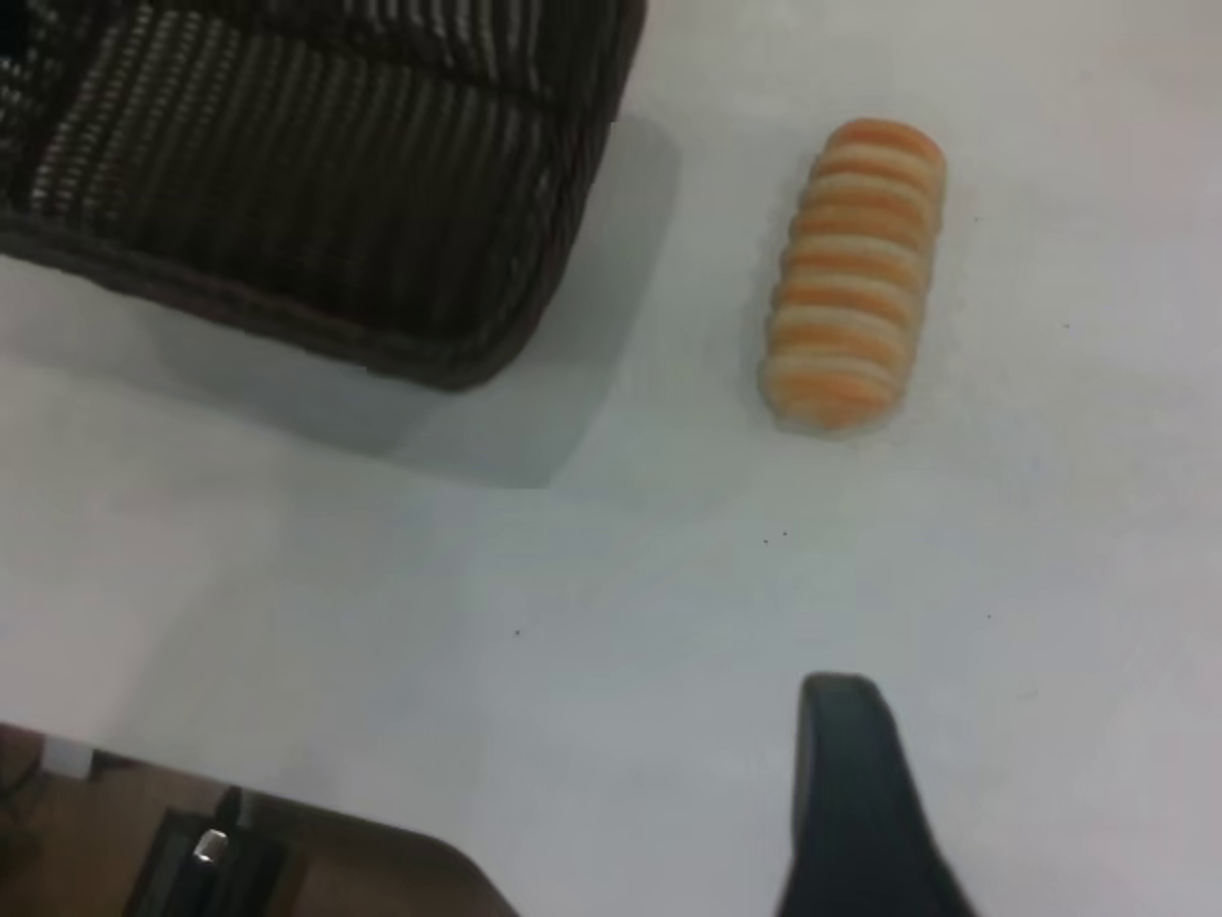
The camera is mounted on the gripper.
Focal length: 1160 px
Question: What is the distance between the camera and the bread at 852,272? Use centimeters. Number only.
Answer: 48.5

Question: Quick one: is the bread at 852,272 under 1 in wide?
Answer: no

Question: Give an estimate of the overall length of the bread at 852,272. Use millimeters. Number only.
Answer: 141

